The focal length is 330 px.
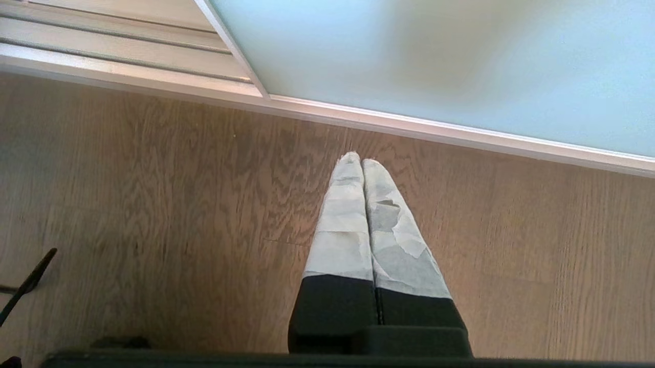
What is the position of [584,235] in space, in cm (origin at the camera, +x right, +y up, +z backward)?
(47.9, -9.5, -62.3)

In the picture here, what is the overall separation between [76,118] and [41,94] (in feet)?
0.260

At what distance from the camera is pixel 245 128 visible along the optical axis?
610 mm

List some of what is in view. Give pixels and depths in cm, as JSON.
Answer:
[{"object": "frosted sliding wardrobe door", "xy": [435, 61], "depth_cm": 32.2}]

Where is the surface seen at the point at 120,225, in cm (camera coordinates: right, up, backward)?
(-38.9, -7.3, -60.2)

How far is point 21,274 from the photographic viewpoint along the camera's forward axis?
0.596m

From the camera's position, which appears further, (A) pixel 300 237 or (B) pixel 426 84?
(A) pixel 300 237

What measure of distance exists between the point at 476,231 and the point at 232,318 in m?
0.479

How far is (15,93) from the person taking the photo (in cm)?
60.4

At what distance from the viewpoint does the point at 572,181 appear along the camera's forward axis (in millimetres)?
623

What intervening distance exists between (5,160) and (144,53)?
345 mm

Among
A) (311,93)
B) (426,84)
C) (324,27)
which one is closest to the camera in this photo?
(324,27)

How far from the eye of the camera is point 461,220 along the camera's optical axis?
0.617 meters

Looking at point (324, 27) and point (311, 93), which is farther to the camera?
point (311, 93)

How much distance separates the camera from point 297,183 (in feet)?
2.001

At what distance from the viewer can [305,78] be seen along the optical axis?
422 millimetres

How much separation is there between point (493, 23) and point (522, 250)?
0.506m

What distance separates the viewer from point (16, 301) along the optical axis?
1.947ft
